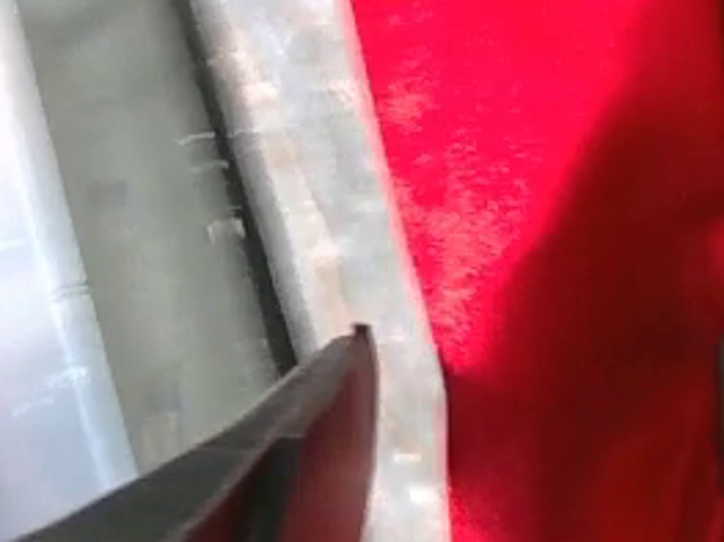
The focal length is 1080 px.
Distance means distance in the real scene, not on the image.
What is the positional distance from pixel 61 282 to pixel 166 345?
82 mm

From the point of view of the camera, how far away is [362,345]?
15.0cm

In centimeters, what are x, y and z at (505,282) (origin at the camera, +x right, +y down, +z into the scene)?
(2.0, 0.1, 14.8)

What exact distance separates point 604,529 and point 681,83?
64 mm

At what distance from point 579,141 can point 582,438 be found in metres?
0.042

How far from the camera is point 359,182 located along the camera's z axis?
0.226 meters

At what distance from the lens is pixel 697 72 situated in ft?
0.453

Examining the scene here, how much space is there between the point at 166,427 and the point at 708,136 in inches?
9.02

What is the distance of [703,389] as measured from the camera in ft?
0.484

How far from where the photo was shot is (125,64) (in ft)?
1.037

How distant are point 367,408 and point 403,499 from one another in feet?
0.308

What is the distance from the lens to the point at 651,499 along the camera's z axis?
15.1 centimetres

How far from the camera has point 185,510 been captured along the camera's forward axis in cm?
9.4

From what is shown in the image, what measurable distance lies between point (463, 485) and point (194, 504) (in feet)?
0.222

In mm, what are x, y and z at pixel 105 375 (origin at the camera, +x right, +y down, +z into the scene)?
(-80, 33, 369)

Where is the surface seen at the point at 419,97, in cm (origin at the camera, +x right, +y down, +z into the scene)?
(0.8, -2.5, 15.3)

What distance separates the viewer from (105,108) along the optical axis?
33.2 cm

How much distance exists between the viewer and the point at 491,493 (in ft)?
0.503
